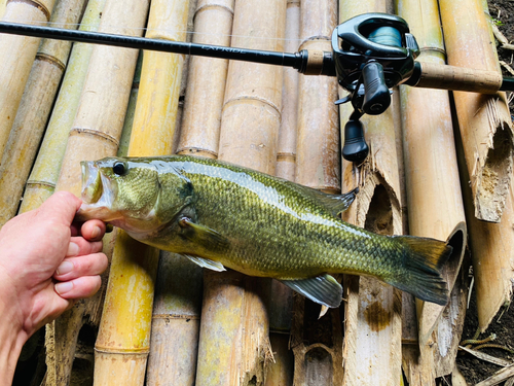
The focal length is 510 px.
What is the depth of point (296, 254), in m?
0.43
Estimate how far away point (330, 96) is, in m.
0.58
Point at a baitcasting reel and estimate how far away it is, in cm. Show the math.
Pixel: (370, 69)
Endpoints: (351, 160), (382, 13)
Size in pixels = sqrt((382 - 351)^2 + (160 - 13)^2) = 150 px
Real size ≈ 13.5 cm
Depth = focal length * real size / size in pixels = 510 * 13.5 / 150 = 45.9 cm
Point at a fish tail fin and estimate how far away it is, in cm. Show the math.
Pixel: (423, 269)
Endpoints: (417, 237), (428, 301)
Size in pixels = sqrt((428 - 417)^2 + (301 - 237)^2) = 65 px
Real size ≈ 5.5 cm
Depth = focal length * real size / size in pixels = 510 * 5.5 / 65 = 43.2 cm
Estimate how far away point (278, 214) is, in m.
0.43
